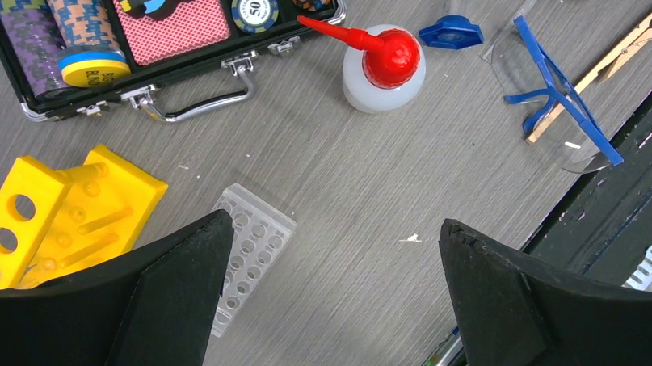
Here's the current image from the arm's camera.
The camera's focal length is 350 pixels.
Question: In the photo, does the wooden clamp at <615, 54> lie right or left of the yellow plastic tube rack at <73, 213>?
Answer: Right

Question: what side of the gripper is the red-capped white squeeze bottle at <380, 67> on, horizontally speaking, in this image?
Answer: Right

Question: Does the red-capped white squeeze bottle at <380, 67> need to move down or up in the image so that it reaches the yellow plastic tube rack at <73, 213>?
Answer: Down

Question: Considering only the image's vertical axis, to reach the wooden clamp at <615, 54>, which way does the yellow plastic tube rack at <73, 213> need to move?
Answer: Up

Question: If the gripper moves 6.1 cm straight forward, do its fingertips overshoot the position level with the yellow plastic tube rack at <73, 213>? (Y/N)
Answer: N

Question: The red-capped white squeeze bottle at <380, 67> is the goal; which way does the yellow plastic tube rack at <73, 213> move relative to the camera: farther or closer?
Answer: Closer

